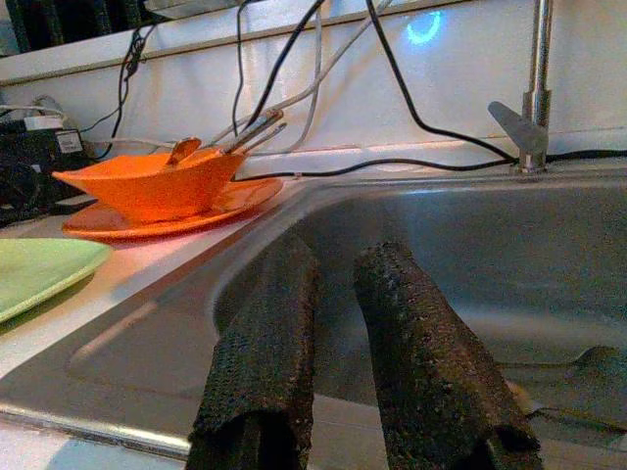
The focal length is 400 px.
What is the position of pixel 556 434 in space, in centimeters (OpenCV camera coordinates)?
(20.6, 17.3, 33.2)

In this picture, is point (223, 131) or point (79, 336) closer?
point (79, 336)

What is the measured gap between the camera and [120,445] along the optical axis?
131 millimetres

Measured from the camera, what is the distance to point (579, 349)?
41.3 centimetres

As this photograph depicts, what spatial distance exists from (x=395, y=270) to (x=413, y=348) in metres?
0.022

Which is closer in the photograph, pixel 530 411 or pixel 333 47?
pixel 530 411

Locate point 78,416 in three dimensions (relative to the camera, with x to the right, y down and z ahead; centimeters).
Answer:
(-8.6, 6.8, 14.2)

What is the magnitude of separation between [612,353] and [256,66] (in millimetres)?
549

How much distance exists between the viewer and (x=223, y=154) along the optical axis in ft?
1.224

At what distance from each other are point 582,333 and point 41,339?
1.606 feet

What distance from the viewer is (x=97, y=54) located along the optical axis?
0.616 metres

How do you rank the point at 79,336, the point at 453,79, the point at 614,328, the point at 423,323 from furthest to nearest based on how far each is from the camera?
the point at 453,79 > the point at 614,328 > the point at 79,336 > the point at 423,323

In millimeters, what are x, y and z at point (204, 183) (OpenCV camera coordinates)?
(-108, -46, 385)

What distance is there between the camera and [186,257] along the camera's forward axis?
1.027 ft

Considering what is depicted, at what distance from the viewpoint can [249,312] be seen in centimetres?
7.2

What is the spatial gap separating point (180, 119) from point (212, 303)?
47.1 cm

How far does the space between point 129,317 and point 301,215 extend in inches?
8.76

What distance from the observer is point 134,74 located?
629 millimetres

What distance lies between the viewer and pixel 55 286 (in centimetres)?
23.4

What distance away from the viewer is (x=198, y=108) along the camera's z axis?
0.605 m

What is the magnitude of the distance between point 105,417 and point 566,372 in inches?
16.46

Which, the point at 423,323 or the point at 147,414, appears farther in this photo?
the point at 147,414

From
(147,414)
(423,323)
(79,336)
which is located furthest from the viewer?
(79,336)
